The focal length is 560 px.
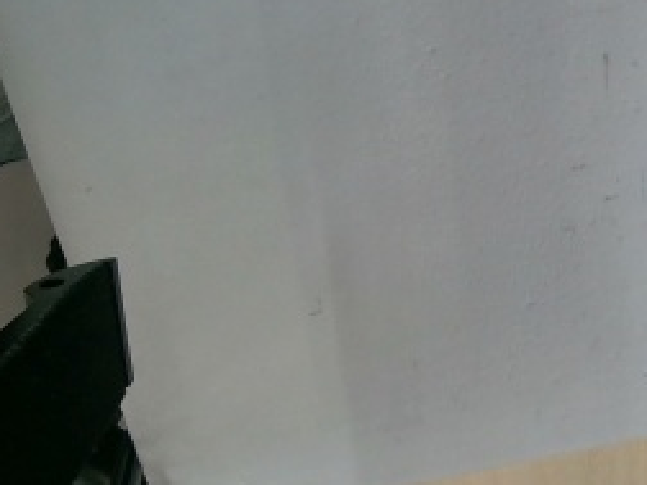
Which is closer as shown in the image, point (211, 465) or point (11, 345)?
point (11, 345)

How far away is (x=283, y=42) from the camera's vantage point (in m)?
0.22

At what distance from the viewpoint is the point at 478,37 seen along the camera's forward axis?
0.22 m

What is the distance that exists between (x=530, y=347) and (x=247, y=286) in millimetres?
135

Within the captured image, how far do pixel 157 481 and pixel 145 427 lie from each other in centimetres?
3.1

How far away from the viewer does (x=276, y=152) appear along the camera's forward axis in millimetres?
231

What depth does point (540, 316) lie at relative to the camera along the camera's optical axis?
0.26 m

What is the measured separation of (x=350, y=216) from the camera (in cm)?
24.0

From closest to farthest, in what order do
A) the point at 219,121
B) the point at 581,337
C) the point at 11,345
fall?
the point at 11,345, the point at 219,121, the point at 581,337

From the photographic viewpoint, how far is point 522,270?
25.0 cm

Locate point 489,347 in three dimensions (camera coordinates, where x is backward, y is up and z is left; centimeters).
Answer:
(-26.0, -4.9, -7.8)

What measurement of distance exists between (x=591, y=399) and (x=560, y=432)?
23mm

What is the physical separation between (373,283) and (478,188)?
0.06m

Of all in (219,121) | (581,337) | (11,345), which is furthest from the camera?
(581,337)

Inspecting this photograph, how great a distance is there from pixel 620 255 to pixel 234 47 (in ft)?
0.63

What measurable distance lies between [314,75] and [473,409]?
0.17 meters

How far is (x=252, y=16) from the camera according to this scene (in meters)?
0.22

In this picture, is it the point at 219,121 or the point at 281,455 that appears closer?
the point at 219,121

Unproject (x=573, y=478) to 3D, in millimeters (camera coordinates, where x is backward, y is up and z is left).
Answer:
(-298, -128, -136)

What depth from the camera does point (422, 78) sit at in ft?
0.74

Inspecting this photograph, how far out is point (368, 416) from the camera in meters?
0.27

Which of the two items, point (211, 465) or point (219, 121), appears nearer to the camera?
point (219, 121)

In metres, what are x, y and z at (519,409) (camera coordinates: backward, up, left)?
(-0.270, -0.081, -0.096)
